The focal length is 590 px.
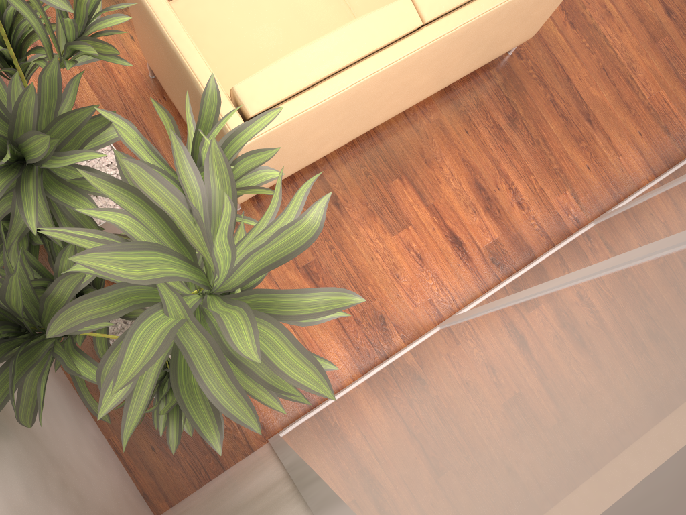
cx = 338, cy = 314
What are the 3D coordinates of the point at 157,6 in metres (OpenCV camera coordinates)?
(-0.66, -1.12, 2.15)

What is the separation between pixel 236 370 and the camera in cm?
110

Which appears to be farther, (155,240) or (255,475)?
(255,475)

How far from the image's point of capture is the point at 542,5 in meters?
2.69

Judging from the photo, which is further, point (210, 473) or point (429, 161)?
point (429, 161)

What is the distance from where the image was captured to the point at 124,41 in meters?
2.93

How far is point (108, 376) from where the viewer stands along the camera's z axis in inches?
39.3

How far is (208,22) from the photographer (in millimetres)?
2568

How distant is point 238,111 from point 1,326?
4.02 feet

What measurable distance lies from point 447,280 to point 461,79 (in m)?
1.12

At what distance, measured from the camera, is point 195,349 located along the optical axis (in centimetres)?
104

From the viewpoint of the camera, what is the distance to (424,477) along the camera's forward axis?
2.89ft

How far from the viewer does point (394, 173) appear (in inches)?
121

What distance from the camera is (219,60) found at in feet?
8.41

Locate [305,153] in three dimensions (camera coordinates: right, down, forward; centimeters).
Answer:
(-15, -71, 262)

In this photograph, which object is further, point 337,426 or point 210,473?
point 210,473

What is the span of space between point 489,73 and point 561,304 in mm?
2174

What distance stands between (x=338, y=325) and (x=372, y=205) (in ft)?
2.12

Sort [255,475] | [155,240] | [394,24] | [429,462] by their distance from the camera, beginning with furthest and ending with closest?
[394,24], [255,475], [155,240], [429,462]

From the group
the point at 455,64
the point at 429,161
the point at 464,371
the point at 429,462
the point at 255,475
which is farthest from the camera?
the point at 429,161

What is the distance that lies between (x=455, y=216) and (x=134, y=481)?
2.03 m

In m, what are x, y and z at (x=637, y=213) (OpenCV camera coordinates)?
(1.19, -0.40, 2.35)

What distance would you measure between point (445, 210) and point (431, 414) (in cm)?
203
